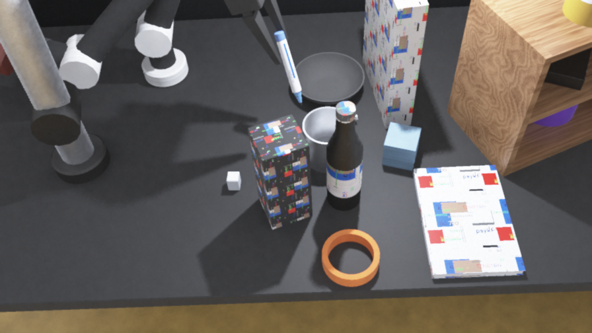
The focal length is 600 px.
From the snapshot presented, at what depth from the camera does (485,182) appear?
1.067 meters

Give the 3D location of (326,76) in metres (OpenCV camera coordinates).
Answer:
(0.064, -0.191, 1.270)

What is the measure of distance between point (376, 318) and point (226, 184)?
736 millimetres

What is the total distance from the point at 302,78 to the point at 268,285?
1.543 feet

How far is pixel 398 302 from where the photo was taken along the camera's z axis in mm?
1660

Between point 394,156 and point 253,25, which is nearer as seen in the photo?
point 253,25

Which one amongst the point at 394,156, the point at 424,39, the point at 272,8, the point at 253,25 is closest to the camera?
the point at 253,25

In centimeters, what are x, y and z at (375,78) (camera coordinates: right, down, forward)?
(15.9, -17.6, 119.3)

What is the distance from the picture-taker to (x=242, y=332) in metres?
1.628

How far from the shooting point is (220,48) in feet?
4.423

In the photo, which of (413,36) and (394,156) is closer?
(413,36)

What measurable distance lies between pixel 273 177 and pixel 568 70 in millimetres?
530

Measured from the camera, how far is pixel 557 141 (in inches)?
44.04

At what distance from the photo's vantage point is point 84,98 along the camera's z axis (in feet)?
4.164

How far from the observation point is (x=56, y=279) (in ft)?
3.293

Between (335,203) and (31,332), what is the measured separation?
1.082 metres

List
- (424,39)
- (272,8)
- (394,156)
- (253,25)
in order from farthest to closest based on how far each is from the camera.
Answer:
(424,39), (394,156), (272,8), (253,25)

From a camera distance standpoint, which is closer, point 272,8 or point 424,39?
point 272,8

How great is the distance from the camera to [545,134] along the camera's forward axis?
113.0 centimetres

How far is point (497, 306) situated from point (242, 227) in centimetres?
91.6

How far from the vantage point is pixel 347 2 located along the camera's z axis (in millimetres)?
1393

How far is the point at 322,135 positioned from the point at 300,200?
0.197 metres

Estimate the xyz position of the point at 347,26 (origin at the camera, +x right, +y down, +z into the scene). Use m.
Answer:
(0.118, -0.321, 1.374)
